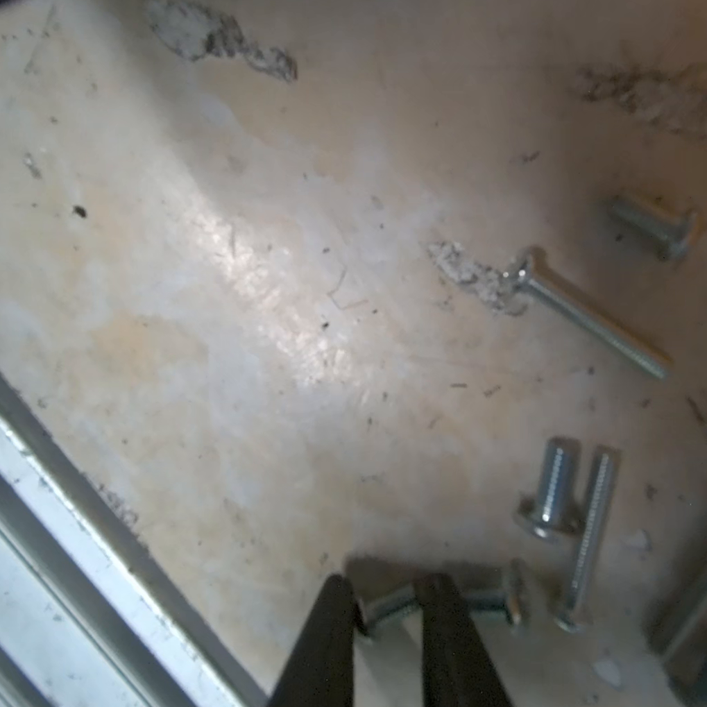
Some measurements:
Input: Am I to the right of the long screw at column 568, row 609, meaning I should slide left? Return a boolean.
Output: false
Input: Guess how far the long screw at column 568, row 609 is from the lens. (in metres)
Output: ~0.092m
